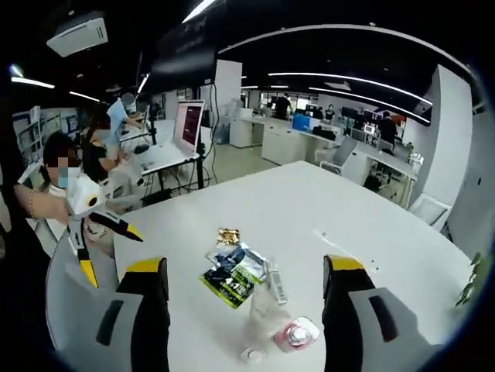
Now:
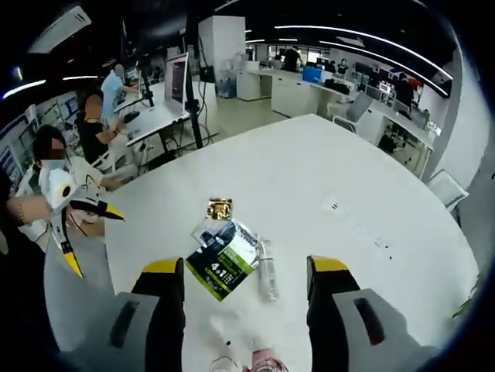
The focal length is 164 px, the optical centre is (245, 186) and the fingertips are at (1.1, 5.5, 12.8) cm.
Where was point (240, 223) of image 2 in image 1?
[248, 247]
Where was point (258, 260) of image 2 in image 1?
[266, 274]
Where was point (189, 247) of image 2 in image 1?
[204, 266]
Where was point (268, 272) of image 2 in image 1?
[275, 281]
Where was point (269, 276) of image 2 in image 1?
[276, 284]
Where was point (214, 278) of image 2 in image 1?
[229, 290]
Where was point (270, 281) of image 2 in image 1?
[278, 288]
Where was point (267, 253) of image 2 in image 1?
[273, 268]
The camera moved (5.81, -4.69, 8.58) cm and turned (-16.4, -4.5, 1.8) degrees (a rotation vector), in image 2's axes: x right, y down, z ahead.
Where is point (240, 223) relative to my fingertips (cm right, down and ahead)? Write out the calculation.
Same point in image 1: (248, 247)
Lens distortion: too large to triangulate
Estimated depth ≈ 38.1 cm
Right of the camera ≈ -1.0 cm
Down from the camera ≈ 8.8 cm
From the fingertips = (right, down, depth) - fingertips = (-1.0, 8.8, 38.1) - (1.1, 5.5, 12.8) = (-2.1, 3.3, 25.3) cm
Would closing now pinch that exact spot? no
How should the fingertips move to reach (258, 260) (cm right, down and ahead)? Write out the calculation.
Same point in image 1: (266, 274)
Lens distortion: too large to triangulate
Estimated depth ≈ 30.7 cm
Right of the camera ≈ 2.7 cm
Down from the camera ≈ 14.8 cm
From the fingertips = (right, down, depth) - fingertips = (2.7, 14.8, 30.7) - (1.1, 5.5, 12.8) = (1.6, 9.3, 17.9) cm
Would closing now pinch that exact spot? no
